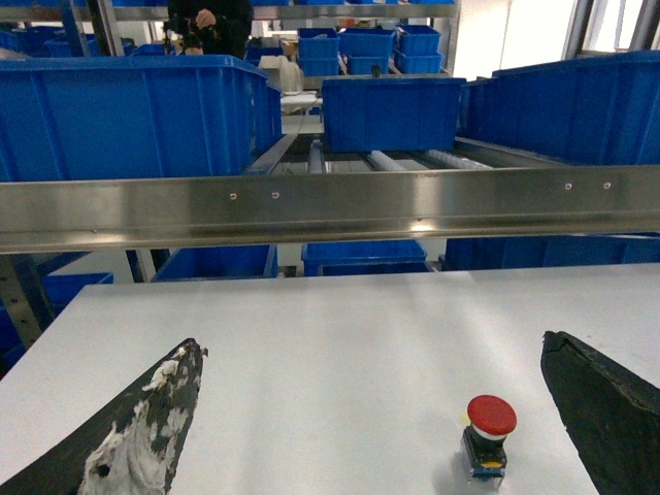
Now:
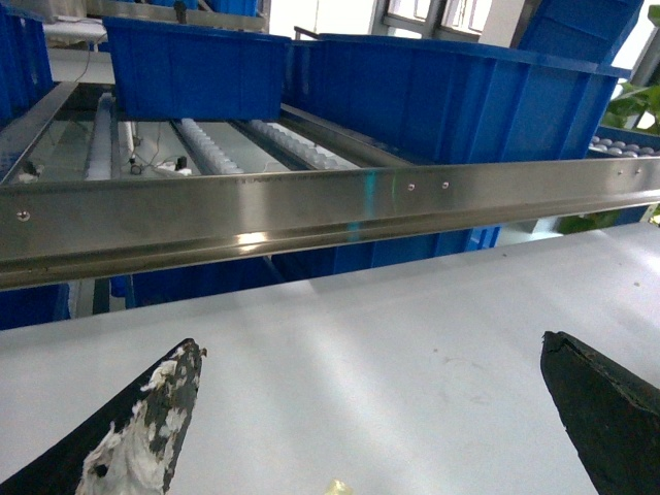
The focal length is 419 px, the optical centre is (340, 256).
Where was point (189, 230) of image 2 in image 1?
[374, 213]
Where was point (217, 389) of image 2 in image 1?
[385, 332]
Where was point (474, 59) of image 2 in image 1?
[640, 66]
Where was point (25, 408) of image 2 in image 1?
[261, 323]
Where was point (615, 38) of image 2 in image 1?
out of view
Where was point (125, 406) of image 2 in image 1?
on the gripper
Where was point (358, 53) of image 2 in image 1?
[527, 82]
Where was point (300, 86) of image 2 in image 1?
[473, 120]
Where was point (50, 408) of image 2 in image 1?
[275, 326]
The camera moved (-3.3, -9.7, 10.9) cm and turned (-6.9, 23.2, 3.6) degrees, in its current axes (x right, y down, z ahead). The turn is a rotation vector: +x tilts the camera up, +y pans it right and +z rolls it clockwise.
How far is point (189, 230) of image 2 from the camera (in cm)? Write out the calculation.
Match in image 1: (374, 213)
Lens distortion: small
Without the rotation = (374, 213) rotated by (6.9, -23.2, -3.6) degrees = (193, 160)
Shift in y = 160 - 230 = -70 px
Pixels from centre = 160 - 256 = -96 px
Depth = (focal length * move down - pixels from centre * move ahead) / shift = (419 * (-9.7) - (-96) * 10.9) / (-70) = (-4064.3 - (-1046.4)) / (-70) = -3017.9 / (-70) = 43.1 cm
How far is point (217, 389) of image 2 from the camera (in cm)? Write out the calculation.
Match in image 1: (385, 332)
Lens distortion: small
Without the rotation = (385, 332) rotated by (6.9, -23.2, -3.6) degrees = (215, 284)
Shift in y = 284 - 389 = -105 px
Pixels from centre = 284 - 256 = 28 px
Depth = (focal length * move down - pixels from centre * move ahead) / shift = (419 * (-9.7) - 28 * 10.9) / (-105) = (-4064.3 - 305.2) / (-105) = -4369.5 / (-105) = 41.6 cm
